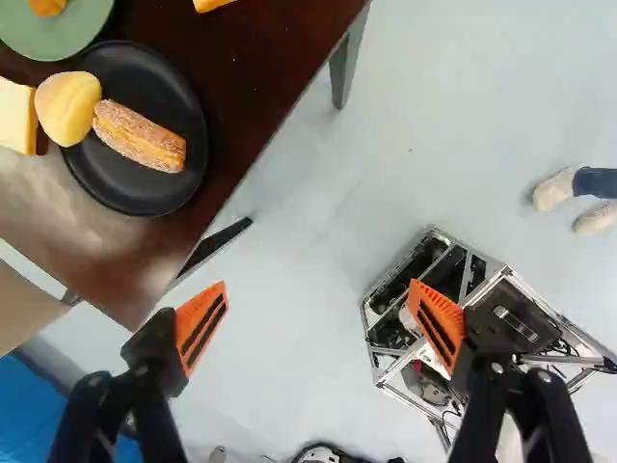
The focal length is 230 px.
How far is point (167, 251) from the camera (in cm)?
43.4
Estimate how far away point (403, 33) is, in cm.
91.5
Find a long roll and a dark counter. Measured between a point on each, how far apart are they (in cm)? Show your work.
Long roll: pixel (141, 137), depth ≈ 31.9 cm
Dark counter: pixel (254, 58), depth ≈ 33.2 cm
Gap across the image ≈ 19.7 cm
Depth gap = 33.2 - 31.9 = 1.3 cm
Total distance = sqrt(gap across the image^2 + depth gap^2) = sqrt(19.7^2 + 1.3^2) = 19.7 cm
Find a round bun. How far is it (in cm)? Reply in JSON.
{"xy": [67, 109], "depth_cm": 31.2}
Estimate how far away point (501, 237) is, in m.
1.163
